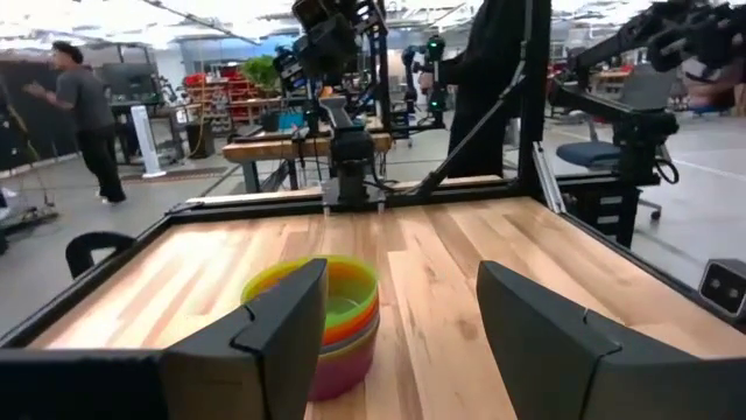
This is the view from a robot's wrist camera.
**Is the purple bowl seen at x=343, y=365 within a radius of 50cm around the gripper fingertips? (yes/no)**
yes

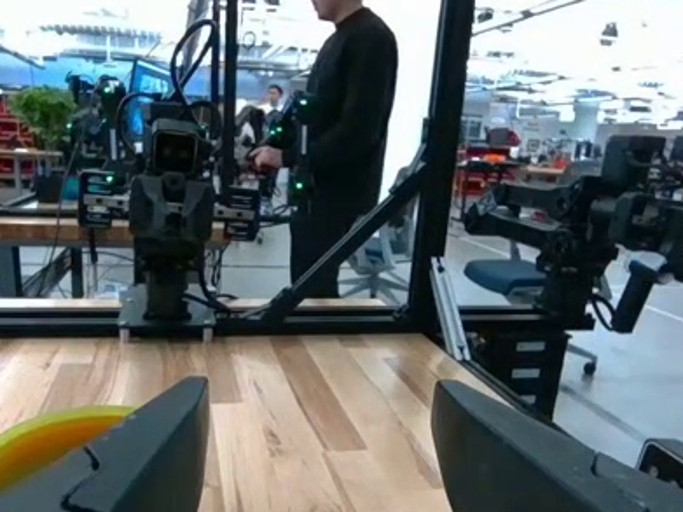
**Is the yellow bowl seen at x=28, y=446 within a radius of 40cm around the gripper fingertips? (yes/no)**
yes

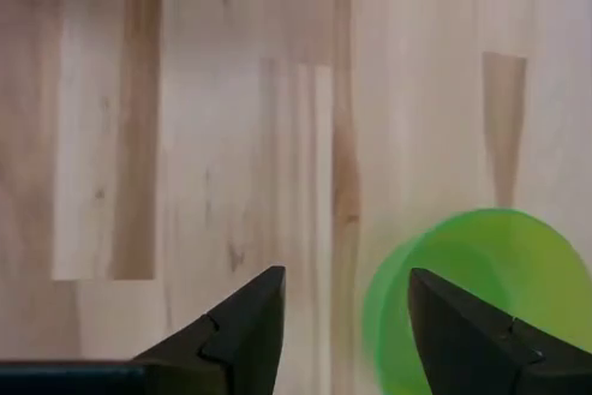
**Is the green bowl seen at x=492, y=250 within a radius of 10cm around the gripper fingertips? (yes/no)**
no

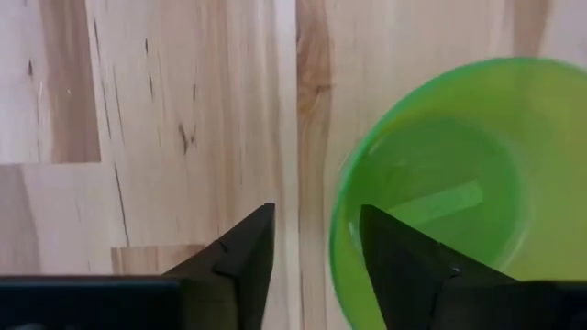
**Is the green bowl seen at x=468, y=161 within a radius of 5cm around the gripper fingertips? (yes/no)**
no

